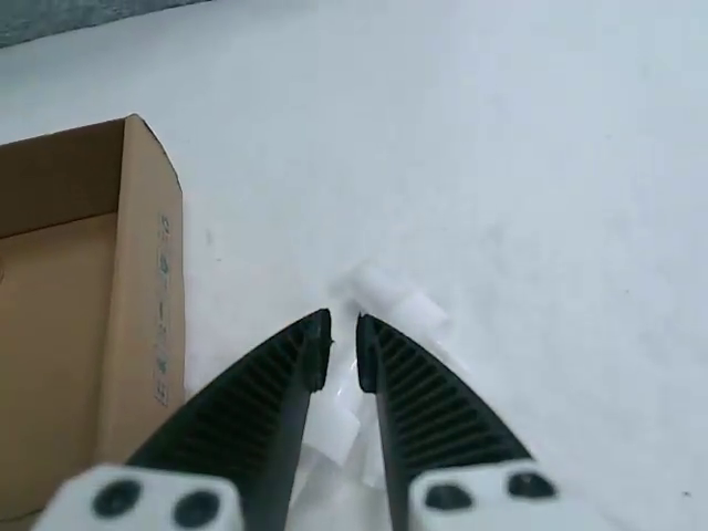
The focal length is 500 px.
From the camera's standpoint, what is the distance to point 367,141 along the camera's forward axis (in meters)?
0.27

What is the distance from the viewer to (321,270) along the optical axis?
0.732 feet

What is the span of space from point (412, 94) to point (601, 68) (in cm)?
11.0

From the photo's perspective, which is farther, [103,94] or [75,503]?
[103,94]

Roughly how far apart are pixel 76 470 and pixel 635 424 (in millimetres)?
199

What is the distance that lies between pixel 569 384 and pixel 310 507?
0.337ft

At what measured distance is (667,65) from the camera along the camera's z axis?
11.30 inches

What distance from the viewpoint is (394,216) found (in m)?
0.24

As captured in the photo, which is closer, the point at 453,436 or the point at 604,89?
the point at 453,436

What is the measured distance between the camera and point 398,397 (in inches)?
4.00

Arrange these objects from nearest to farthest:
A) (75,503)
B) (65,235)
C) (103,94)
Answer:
(75,503) < (65,235) < (103,94)

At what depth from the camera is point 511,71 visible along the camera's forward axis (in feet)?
0.97

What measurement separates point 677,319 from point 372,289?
0.12 m

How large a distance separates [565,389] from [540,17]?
0.830ft

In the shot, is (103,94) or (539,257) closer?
(539,257)

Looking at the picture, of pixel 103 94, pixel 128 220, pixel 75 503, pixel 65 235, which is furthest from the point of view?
pixel 103 94

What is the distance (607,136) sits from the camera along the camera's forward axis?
0.26 meters

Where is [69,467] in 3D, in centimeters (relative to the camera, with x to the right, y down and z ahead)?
(-10.6, 7.3, 18.1)

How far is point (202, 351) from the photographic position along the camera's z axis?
0.671ft

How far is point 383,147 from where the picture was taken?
266 mm

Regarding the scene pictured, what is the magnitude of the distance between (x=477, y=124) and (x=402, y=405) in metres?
0.21

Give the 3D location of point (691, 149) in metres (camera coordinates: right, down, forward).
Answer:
(0.163, -0.057, 0.248)

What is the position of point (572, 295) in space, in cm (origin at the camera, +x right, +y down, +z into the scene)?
(8.6, 1.2, 20.6)
